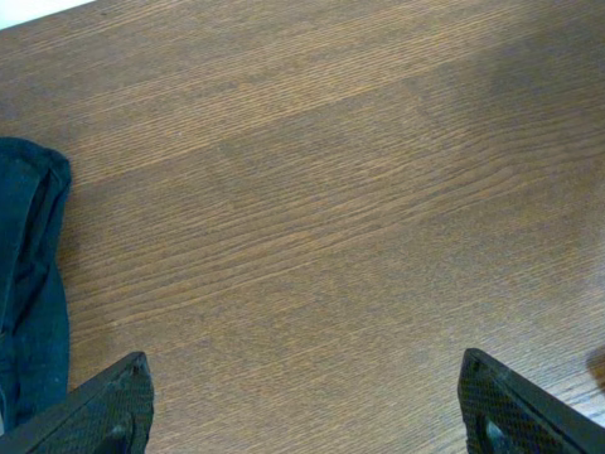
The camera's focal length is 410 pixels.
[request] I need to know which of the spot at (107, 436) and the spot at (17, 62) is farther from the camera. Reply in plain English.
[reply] I'd go with the spot at (17, 62).
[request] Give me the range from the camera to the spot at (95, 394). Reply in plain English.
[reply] 0.07 metres from the camera.
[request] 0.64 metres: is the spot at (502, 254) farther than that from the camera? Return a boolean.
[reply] false
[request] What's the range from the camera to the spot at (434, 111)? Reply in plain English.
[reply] Depth: 0.30 metres.
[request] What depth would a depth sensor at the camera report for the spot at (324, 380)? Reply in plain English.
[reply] About 0.26 metres.
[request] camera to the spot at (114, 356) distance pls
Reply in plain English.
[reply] Looks like 0.27 metres.
